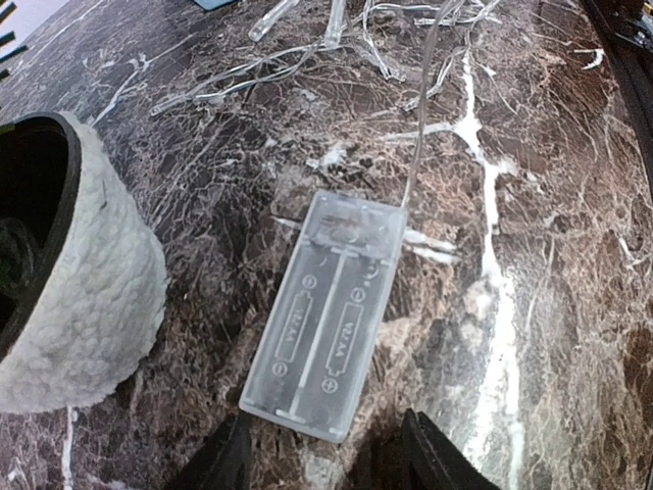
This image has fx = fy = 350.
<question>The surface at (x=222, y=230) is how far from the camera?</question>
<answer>139 mm</answer>
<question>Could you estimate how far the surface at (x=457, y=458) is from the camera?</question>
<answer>68 mm</answer>
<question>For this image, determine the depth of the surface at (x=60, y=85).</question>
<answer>224 mm</answer>
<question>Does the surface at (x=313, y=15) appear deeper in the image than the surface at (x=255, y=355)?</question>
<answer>Yes</answer>
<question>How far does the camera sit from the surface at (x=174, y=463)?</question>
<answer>99 mm</answer>
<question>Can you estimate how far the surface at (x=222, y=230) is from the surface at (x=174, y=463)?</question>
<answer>93 mm</answer>
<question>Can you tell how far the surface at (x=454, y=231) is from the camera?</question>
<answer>128 mm</answer>
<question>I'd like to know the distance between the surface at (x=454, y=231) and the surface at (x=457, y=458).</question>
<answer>85 mm</answer>
